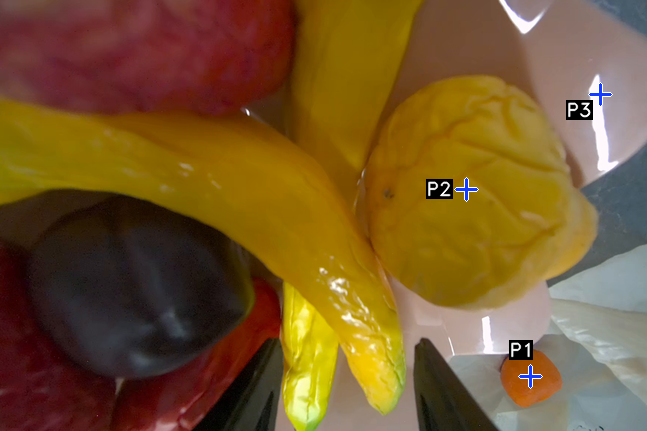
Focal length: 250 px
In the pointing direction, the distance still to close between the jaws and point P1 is 11 cm.
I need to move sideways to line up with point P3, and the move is 8 cm to the right.
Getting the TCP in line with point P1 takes 21 cm to the right and 19 cm down.
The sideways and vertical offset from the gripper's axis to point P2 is 3 cm to the right and 7 cm up.
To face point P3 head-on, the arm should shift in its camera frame up.
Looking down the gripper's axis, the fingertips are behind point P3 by 2 cm.
